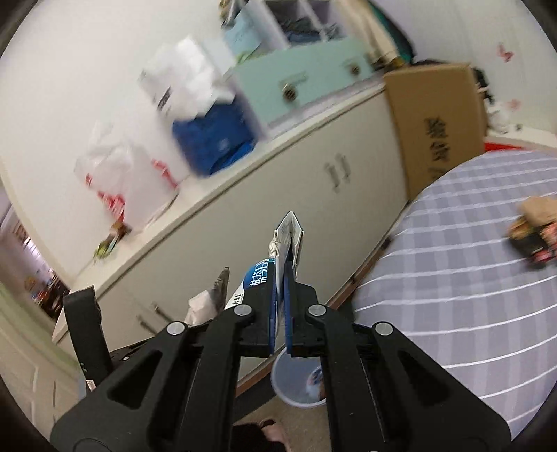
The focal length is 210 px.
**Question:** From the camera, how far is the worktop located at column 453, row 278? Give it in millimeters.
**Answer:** It's roughly 156 mm from the lens.

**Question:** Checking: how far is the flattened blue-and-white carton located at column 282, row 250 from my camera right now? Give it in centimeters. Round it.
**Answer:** I'd say 12 cm.

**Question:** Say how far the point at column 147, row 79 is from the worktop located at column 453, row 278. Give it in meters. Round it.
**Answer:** About 0.91 m apart.

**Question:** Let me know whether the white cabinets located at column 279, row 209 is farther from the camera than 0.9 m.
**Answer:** no

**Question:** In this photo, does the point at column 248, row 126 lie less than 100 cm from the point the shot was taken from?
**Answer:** yes

